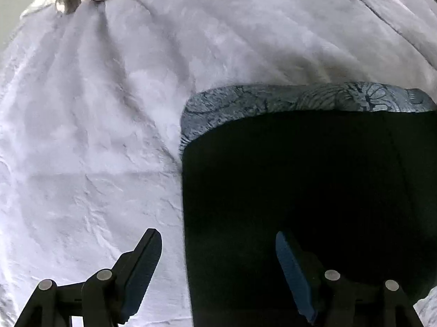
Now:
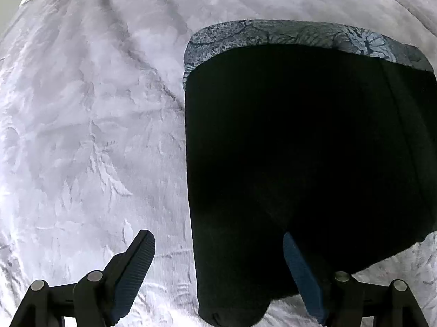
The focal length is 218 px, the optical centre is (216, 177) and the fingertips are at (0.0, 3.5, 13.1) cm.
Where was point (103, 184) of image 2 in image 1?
[99, 248]
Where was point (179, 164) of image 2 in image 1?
[178, 235]
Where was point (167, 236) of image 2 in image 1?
[166, 305]
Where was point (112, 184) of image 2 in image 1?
[109, 249]
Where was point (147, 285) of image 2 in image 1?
out of view
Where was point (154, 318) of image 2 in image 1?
out of view
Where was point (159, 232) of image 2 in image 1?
[158, 300]
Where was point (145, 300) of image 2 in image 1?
out of view
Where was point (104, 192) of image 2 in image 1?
[100, 256]
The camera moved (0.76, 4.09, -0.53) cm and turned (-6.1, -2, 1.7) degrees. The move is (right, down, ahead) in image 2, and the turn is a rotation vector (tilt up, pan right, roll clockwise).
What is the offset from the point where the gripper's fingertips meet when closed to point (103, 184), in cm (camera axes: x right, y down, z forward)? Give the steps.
In image 1: (99, 248)
Lens distortion: too large to triangulate
Depth by eye ≈ 18.5 cm
Right of the camera ≈ -10.6 cm
Down from the camera ≈ 0.7 cm
From the fingertips = (right, down, depth) - fingertips = (-10.6, 0.7, 18.5) - (0.0, 3.5, 13.1) = (-10.6, -2.8, 5.4) cm
Between the fingers? no
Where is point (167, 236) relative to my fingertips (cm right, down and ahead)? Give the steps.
In image 1: (166, 305)
Lens distortion: too large to triangulate
Depth by eye ≈ 16.9 cm
Right of the camera ≈ -4.0 cm
Down from the camera ≈ 4.9 cm
From the fingertips = (right, down, depth) - fingertips = (-4.0, 4.9, 16.9) - (0.0, 3.5, 13.1) = (-4.0, 1.4, 3.8) cm
Between the fingers? no
